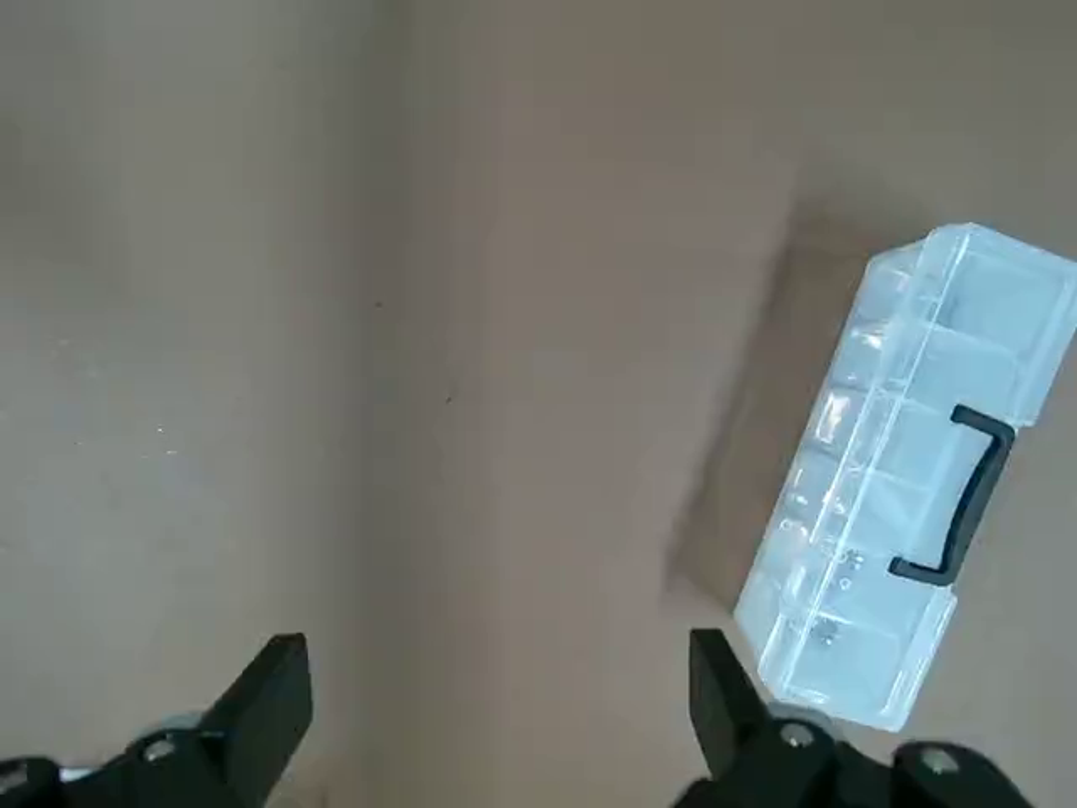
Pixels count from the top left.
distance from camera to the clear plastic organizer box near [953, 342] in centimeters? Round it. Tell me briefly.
The clear plastic organizer box near [953, 342] appears at a camera distance of 48 cm.
